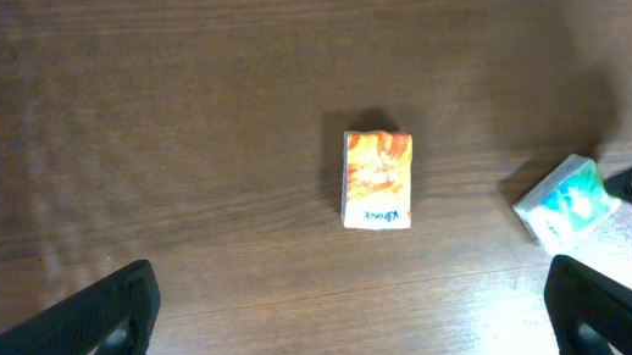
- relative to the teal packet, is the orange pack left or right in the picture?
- left
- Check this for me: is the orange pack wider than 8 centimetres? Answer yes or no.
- no
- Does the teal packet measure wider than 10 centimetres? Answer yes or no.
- no
